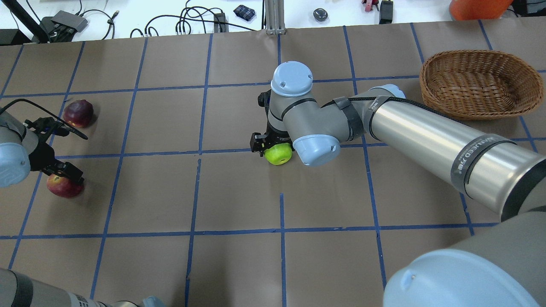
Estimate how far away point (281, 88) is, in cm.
54.2
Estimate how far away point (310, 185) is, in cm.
83.2
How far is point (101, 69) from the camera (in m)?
1.048
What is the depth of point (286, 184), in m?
0.837
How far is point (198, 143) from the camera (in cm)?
90.6
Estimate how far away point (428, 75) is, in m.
0.916
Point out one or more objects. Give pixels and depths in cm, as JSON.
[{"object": "aluminium frame post", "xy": [274, 10], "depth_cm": 97.3}, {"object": "grey computer mouse", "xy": [320, 14], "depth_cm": 119.5}, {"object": "black power adapter", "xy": [386, 7], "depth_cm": 117.9}]
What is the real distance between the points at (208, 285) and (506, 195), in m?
0.664
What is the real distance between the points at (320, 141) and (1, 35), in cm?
140.9
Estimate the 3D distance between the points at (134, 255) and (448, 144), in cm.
76.4
